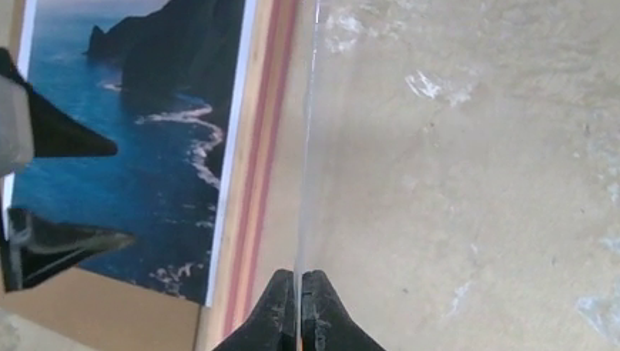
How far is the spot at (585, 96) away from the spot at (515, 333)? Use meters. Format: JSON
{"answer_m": 0.140}
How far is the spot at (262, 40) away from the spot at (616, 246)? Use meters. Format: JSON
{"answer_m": 0.279}
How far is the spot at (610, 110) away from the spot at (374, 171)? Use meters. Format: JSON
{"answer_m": 0.146}
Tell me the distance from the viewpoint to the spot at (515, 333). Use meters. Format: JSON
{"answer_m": 0.356}
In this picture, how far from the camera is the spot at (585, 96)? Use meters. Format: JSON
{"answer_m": 0.350}
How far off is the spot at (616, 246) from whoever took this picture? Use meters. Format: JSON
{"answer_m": 0.333}
